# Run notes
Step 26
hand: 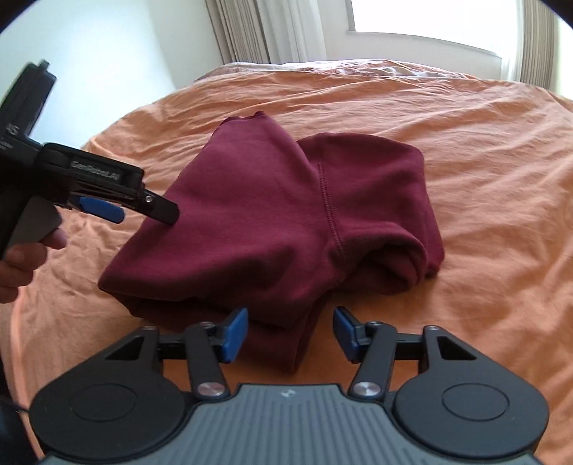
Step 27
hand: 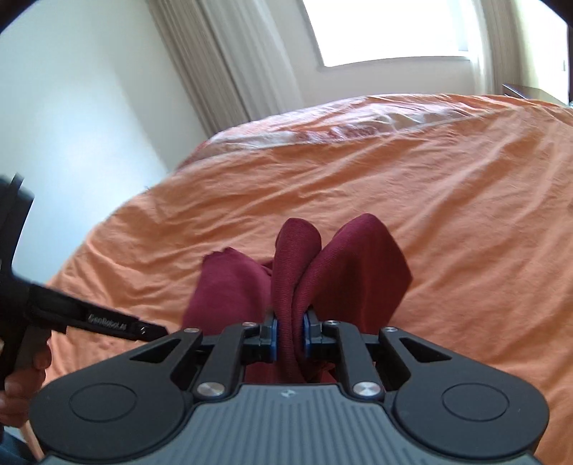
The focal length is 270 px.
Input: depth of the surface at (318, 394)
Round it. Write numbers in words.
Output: six centimetres
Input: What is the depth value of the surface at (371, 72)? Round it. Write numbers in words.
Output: one hundred eighty-five centimetres
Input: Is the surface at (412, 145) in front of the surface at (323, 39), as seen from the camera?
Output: yes
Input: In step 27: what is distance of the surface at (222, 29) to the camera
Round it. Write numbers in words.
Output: one hundred seventy-four centimetres
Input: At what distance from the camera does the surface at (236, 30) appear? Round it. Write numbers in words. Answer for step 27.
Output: one hundred seventy-four centimetres
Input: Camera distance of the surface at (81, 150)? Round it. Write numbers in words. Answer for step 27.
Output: one hundred thirty-three centimetres
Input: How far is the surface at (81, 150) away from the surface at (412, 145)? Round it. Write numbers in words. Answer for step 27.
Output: one hundred ninety-five centimetres
